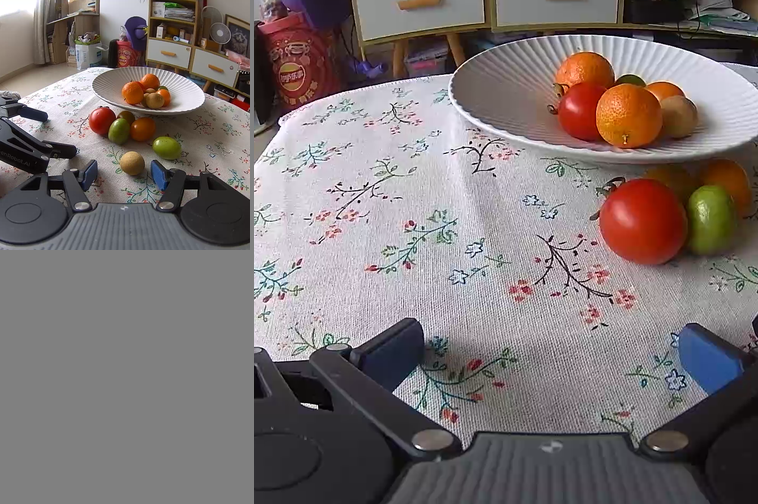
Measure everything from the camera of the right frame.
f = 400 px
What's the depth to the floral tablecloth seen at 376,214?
210 mm

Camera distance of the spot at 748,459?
46 mm

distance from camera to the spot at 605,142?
223 mm

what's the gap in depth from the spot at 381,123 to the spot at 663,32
730 mm

